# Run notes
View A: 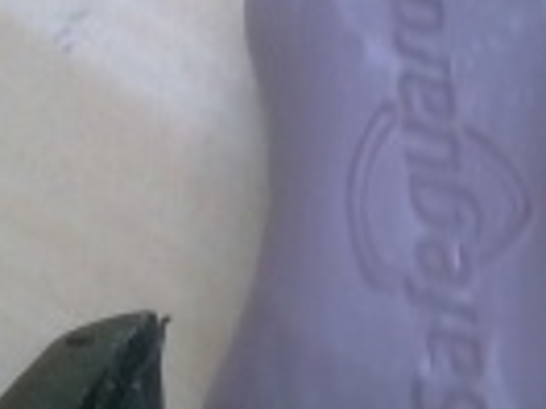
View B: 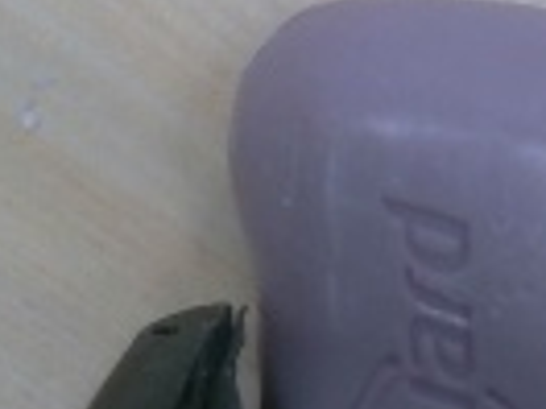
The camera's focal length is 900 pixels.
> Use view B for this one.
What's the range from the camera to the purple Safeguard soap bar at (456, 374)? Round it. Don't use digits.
Seven centimetres.
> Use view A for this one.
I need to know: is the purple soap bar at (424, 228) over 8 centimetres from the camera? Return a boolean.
True
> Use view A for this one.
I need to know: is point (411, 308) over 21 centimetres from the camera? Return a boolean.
False
